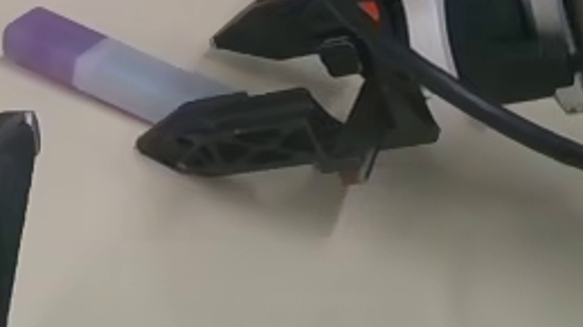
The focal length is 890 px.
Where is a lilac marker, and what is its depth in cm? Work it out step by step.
Pixel: (43, 41)
Edge pixels: (103, 100), (126, 46)
Size in the image = √((126 - 103)² + (100 - 46)²) = 59 px
True size ≈ 2.2 cm
Depth = focal length × true size / size in the image = 890 × 2.2 / 59 = 33.2 cm
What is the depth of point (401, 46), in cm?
26.8
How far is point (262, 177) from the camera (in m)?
0.31
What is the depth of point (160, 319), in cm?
25.3
